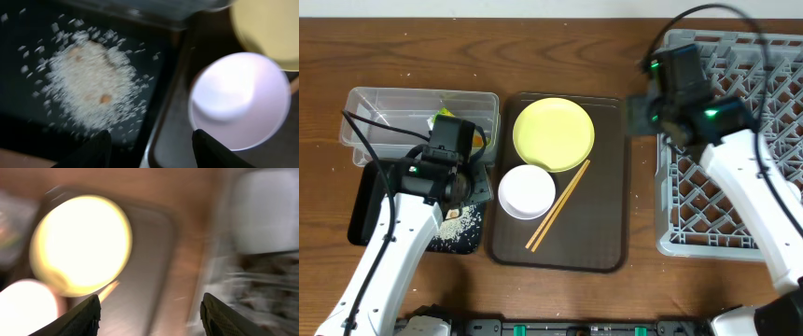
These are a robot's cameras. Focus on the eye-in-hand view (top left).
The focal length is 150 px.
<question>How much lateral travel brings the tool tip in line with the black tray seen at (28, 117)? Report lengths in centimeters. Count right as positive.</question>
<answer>-17.5</answer>
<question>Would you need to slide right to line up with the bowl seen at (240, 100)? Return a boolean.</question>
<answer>True</answer>
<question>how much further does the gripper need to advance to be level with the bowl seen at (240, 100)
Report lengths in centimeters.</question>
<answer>12.0</answer>
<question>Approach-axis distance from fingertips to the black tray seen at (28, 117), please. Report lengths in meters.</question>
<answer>0.101</answer>
